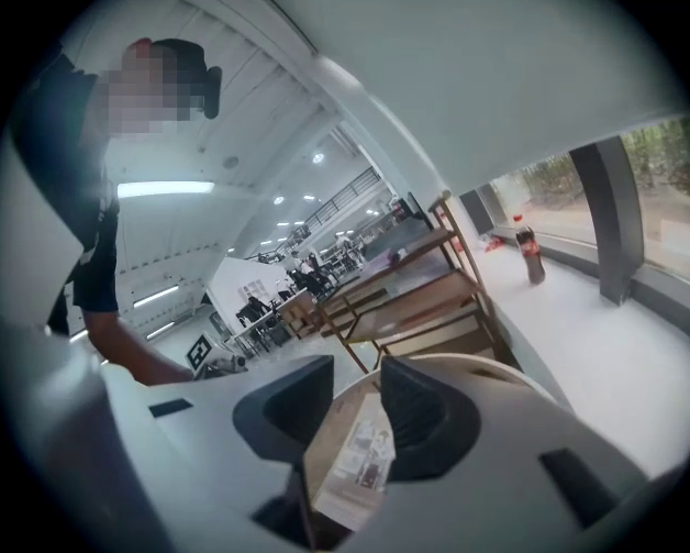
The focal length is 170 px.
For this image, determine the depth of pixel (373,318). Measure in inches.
33.9 inches
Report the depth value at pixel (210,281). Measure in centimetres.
411.7 centimetres
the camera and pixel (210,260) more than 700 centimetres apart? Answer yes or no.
No
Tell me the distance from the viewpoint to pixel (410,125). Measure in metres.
0.736 metres
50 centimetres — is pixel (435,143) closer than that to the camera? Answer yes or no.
No
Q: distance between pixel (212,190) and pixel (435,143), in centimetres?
276.1 centimetres
